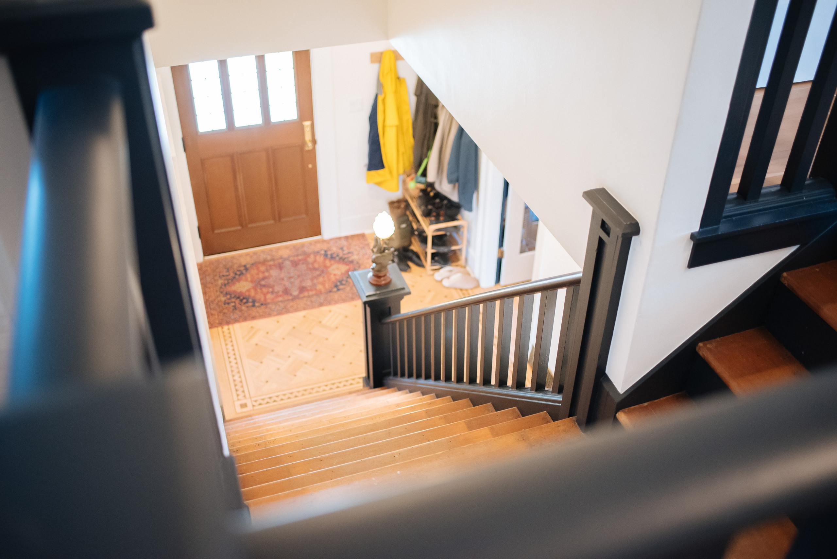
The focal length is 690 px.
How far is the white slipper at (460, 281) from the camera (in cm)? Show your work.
Edges: (442, 280), (478, 280)
Actual span across the line of sight ≈ 31.1 cm
Span in pixels = 478 - 442 = 36 px
Distance = focal length * actual span / span in pixels = 690 * 31.1 / 36 = 596.1 cm
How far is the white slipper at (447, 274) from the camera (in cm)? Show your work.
Edges: (435, 279), (462, 268)
Actual span across the line of sight ≈ 26.2 cm
Span in pixels = sqrt((462 - 435)^2 + (279 - 268)^2) = 29 px
Distance = focal length * actual span / span in pixels = 690 * 26.2 / 29 = 623.4 cm
